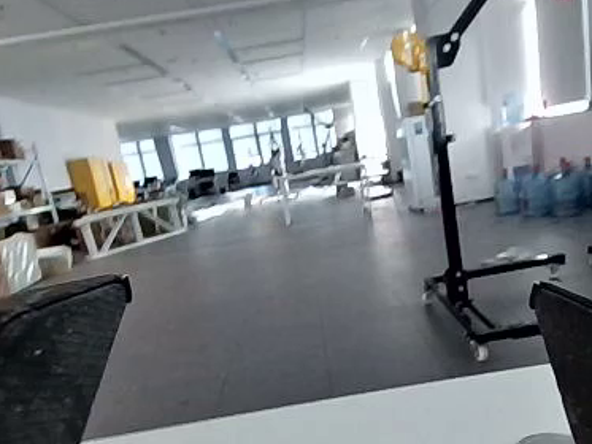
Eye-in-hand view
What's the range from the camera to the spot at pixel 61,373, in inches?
3.1

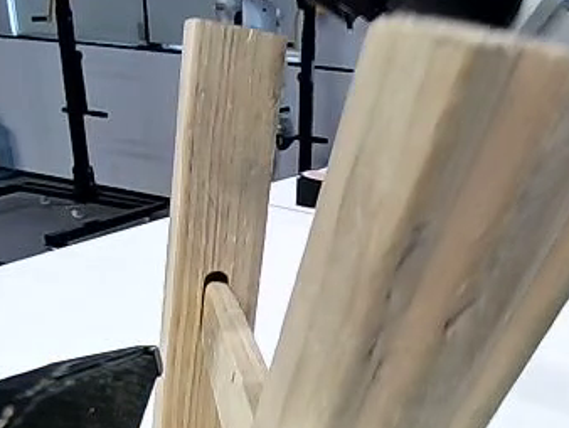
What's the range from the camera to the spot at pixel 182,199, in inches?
7.3

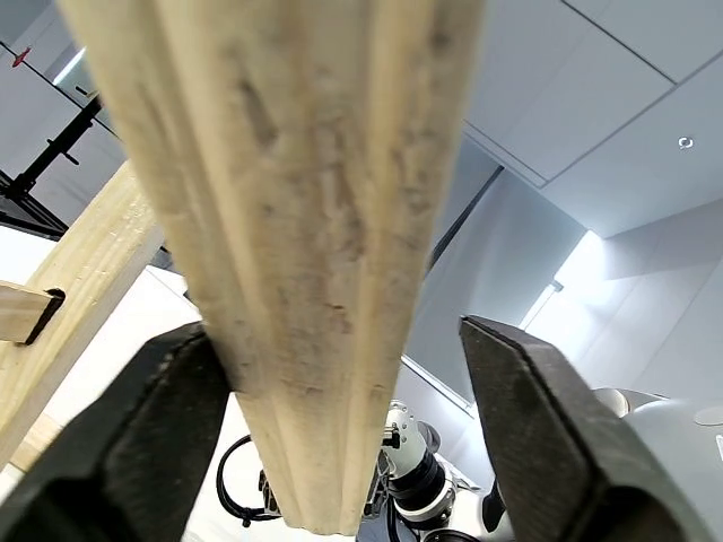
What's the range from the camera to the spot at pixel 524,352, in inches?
2.7

